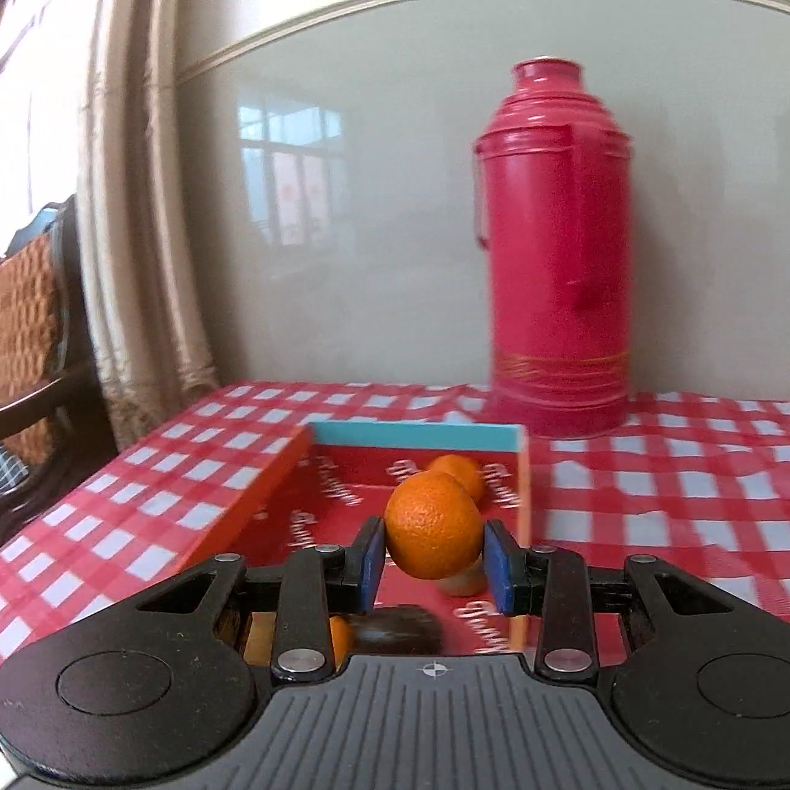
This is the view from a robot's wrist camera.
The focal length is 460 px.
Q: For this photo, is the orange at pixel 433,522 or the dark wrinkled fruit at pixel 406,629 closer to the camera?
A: The orange, I think.
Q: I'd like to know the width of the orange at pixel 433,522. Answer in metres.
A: It's about 0.030 metres across.
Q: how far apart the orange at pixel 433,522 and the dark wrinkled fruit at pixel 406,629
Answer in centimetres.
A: Looks like 8.7 centimetres.
